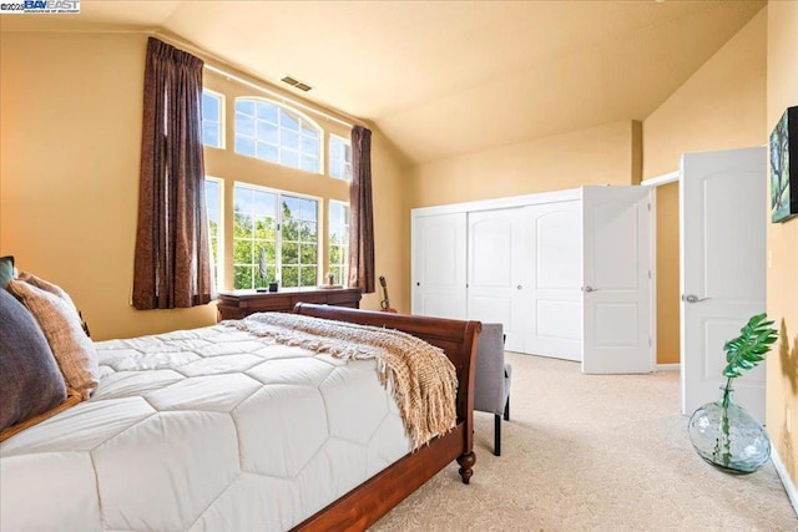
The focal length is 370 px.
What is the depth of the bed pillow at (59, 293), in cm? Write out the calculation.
Edges: (17, 272), (90, 332)
Actual span ~ 39.3 cm
Span in the image = sqrt((90 - 17)**2 + (332 - 272)**2) = 94 px
Depth = focal length * actual span / span in the image = 370 * 39.3 / 94 = 154.7 cm
